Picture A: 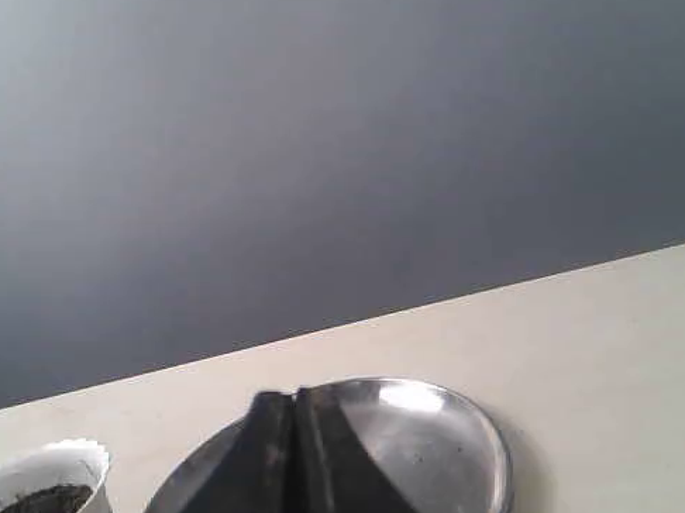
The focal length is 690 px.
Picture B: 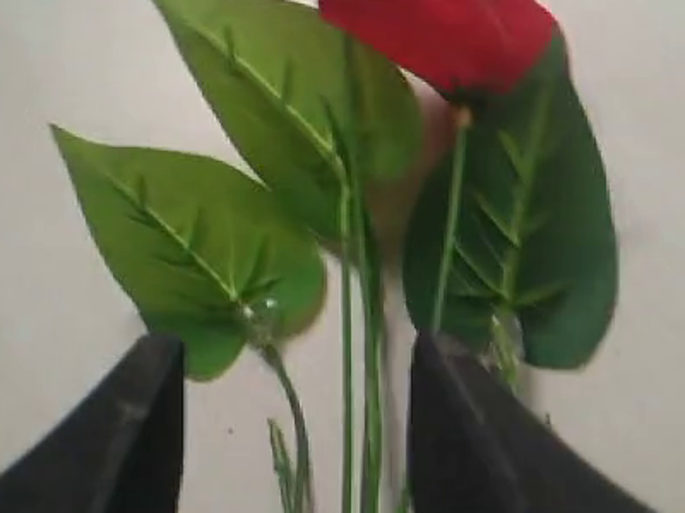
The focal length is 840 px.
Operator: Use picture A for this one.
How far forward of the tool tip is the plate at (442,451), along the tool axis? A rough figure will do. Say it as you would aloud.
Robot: Twenty-nine centimetres
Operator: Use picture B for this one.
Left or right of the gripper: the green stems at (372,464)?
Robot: Right
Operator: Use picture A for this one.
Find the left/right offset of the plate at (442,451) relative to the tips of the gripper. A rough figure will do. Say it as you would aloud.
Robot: Right: ten centimetres
